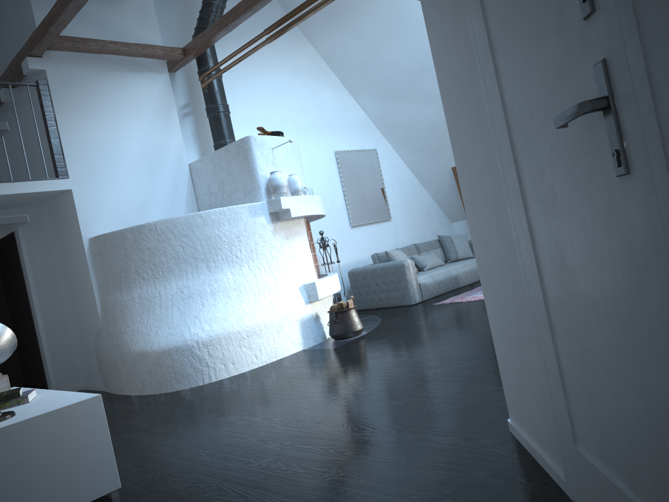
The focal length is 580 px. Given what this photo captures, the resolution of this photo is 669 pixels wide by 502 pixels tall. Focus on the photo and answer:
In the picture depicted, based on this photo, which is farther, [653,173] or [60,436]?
[60,436]

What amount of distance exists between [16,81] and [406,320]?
506 cm

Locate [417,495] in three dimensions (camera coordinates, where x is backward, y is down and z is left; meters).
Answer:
(-2.15, 0.91, -0.31)

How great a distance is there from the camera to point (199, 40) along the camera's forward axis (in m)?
6.50

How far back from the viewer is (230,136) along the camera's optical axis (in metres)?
6.99

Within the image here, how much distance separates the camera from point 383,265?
794 cm

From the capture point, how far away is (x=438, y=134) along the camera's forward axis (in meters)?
9.27

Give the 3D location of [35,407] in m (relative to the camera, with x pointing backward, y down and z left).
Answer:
(-2.86, 0.77, 1.47)

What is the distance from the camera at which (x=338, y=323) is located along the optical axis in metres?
6.11

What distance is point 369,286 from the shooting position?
8.13m

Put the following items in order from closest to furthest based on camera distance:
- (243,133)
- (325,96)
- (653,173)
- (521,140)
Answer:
1. (653,173)
2. (521,140)
3. (243,133)
4. (325,96)

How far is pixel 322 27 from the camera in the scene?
28.1 feet

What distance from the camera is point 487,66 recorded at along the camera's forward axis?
1789 millimetres

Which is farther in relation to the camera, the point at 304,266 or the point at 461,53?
the point at 304,266

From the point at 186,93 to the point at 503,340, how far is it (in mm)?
5950

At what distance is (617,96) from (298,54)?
8168 millimetres

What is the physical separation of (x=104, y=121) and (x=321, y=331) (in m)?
3.26

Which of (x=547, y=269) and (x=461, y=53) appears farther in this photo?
(x=461, y=53)

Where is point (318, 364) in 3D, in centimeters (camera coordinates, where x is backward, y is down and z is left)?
(-505, 99, 14)

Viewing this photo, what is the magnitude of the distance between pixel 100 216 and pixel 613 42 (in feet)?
19.2

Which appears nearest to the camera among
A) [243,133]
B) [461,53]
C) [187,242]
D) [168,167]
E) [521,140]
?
[521,140]

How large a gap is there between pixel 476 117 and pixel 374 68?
7.08 m

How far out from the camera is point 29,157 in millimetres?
6608
